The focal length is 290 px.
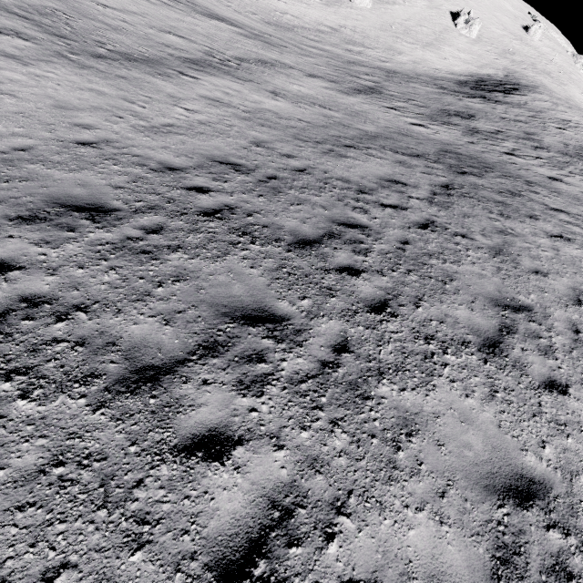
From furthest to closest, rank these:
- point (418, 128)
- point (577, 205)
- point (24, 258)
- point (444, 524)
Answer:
point (418, 128) → point (577, 205) → point (24, 258) → point (444, 524)

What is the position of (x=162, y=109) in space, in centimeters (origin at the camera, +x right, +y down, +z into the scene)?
(-448, -632, 1014)

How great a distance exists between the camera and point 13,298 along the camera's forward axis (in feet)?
12.9

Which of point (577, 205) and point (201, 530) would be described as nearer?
point (201, 530)

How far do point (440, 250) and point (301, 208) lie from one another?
373 centimetres

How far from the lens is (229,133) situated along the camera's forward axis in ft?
33.3

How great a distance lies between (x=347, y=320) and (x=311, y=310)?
25.8 inches

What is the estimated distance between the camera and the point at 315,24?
1769 inches

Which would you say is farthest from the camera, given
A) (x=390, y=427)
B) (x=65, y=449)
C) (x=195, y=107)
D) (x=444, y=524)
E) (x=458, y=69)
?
(x=458, y=69)

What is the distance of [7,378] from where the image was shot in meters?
3.24

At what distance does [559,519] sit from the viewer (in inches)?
139

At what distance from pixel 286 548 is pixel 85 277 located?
4418mm

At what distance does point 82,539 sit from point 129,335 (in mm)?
2133

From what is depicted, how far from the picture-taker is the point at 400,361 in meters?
4.64

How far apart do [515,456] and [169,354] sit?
4.86 meters

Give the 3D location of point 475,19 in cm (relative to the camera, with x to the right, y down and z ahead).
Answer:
(3717, -5507, 5903)

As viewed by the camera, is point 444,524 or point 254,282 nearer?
point 444,524

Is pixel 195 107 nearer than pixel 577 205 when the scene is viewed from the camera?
Yes

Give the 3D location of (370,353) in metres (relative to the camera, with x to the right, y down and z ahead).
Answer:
(1.25, 0.99, 4.61)

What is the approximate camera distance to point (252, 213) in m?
6.83

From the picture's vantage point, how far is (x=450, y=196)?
10430mm

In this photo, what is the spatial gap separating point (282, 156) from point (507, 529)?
10.1 metres

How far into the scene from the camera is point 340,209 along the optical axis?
313 inches
